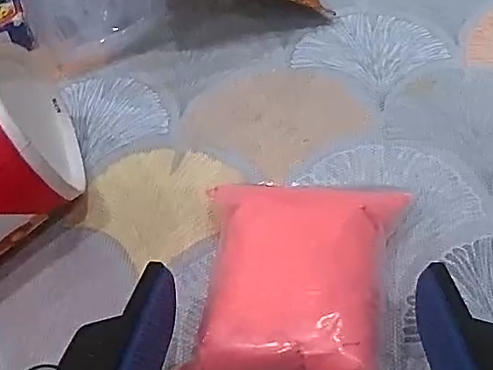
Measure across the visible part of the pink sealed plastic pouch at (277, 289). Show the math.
True size ≈ 4.0 cm
Opposite edges: (208, 278), (381, 307)
Size in pixels = √((381 - 208)² + (307 - 278)²) = 175 px
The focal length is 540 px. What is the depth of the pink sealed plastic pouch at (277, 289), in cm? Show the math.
Depth = focal length · true size / size in pixels = 540 · 4.0 / 175 = 12.3 cm
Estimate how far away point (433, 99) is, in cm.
17.7
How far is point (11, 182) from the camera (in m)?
0.13
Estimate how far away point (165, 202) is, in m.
0.16
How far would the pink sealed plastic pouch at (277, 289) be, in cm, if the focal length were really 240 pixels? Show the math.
Depth = focal length · true size / size in pixels = 240 · 4.0 / 175 = 5.5 cm
